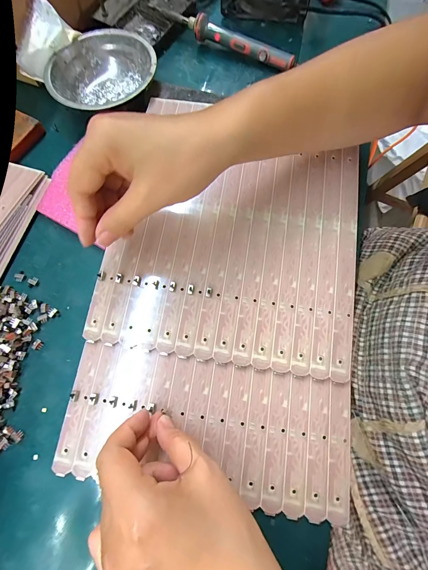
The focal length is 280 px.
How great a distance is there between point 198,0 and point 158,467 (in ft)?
1.954

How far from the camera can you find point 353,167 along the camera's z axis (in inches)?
11.73

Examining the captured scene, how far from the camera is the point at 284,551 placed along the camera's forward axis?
0.701 feet

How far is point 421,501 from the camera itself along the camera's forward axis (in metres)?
0.272

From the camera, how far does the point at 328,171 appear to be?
0.290 metres

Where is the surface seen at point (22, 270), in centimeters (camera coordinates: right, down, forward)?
(-19.8, -1.4, 28.8)

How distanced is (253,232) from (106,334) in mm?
170

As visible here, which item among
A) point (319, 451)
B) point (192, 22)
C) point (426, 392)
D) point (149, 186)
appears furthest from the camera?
point (192, 22)

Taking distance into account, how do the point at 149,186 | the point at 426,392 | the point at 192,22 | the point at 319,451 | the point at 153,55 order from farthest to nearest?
the point at 192,22 → the point at 153,55 → the point at 426,392 → the point at 319,451 → the point at 149,186

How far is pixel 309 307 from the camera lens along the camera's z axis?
0.842ft

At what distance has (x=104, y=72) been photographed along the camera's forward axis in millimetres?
372

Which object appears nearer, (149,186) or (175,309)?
(149,186)

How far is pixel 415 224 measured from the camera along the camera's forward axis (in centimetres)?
56.2

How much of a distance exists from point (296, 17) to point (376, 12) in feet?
0.372

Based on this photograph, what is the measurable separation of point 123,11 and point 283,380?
515 mm

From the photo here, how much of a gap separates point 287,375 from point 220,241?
0.138 meters

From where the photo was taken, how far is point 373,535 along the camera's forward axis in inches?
11.77

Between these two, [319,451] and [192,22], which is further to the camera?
[192,22]

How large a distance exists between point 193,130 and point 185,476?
22.1 cm

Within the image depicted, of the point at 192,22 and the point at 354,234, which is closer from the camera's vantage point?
the point at 354,234

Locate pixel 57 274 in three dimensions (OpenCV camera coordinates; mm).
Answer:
(-162, -11, 288)

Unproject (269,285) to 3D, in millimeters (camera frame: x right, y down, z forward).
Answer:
(52, 0, 263)

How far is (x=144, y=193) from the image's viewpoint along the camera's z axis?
190 mm
